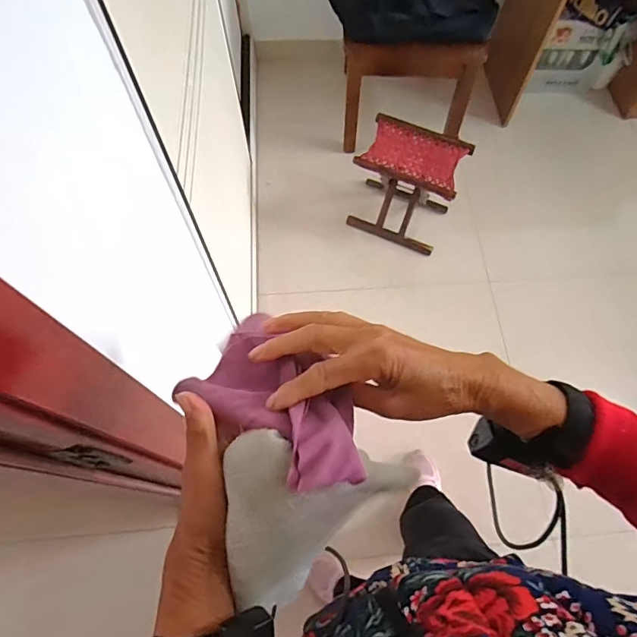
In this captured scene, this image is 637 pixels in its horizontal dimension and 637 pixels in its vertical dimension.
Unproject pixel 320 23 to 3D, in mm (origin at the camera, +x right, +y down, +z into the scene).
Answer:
(11, -1111, 1709)

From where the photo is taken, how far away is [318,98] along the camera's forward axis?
6.251 feet

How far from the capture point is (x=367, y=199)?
62.63 inches

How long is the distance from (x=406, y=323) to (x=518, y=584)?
1419mm

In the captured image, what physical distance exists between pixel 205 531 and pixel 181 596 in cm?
4.8

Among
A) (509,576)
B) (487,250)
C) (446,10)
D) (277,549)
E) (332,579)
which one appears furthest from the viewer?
(487,250)

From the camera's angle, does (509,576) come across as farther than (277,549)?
No

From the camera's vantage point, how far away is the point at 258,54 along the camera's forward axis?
74.44 inches

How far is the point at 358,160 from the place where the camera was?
1343mm

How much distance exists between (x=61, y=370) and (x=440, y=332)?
4.645 ft

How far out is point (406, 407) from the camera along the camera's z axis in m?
0.326

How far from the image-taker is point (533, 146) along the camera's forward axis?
6.082 feet

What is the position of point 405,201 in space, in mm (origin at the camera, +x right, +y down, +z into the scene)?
(298, -396, 1544)

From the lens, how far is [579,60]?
1.772 m

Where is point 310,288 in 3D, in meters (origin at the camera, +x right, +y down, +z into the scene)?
(-0.024, -0.115, 1.737)

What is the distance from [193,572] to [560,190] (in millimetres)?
2037

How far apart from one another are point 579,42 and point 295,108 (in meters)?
1.145

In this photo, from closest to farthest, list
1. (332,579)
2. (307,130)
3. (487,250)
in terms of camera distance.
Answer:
(332,579)
(487,250)
(307,130)

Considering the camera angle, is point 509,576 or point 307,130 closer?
point 509,576

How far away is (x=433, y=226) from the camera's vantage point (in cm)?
156.7

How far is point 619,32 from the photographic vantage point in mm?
1643

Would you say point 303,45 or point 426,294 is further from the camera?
point 303,45

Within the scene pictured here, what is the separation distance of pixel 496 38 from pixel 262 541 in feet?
6.707
